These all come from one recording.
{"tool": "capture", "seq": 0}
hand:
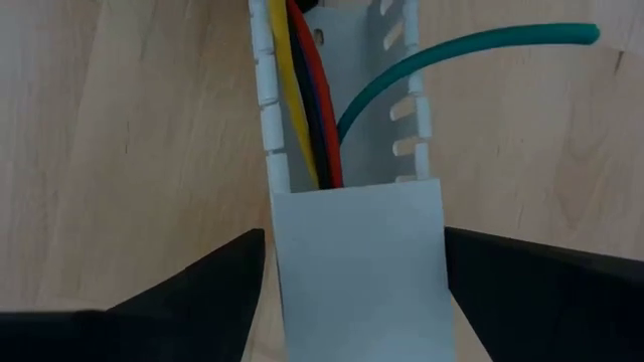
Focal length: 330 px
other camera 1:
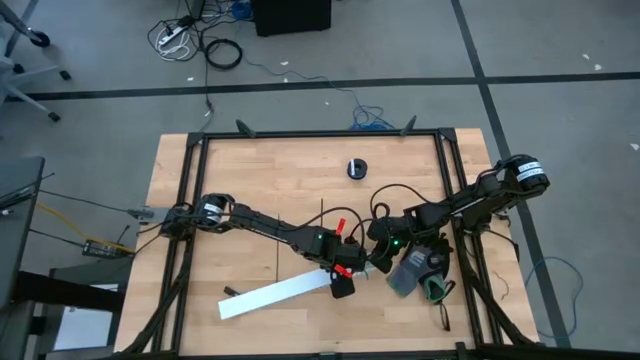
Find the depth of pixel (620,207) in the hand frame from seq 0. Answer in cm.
16
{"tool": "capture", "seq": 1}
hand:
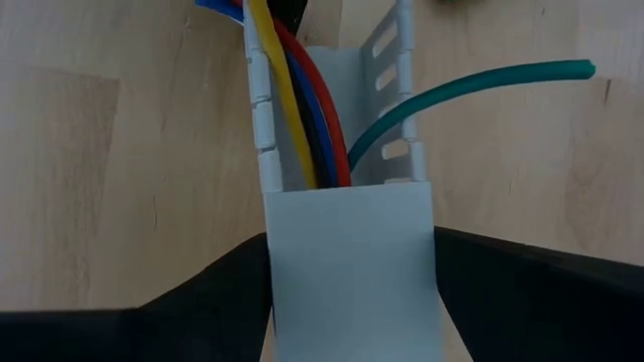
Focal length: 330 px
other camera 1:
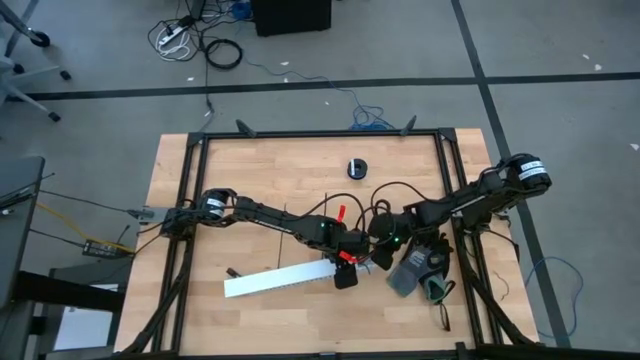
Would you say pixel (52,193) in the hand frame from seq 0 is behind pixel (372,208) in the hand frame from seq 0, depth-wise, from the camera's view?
yes
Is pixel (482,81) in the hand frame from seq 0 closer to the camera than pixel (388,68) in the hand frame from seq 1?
no
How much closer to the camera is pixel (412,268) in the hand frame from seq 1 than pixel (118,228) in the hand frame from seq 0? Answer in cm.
4
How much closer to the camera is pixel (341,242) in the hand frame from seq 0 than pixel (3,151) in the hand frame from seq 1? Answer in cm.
3
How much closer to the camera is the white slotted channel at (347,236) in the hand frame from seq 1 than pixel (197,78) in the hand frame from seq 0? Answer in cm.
4
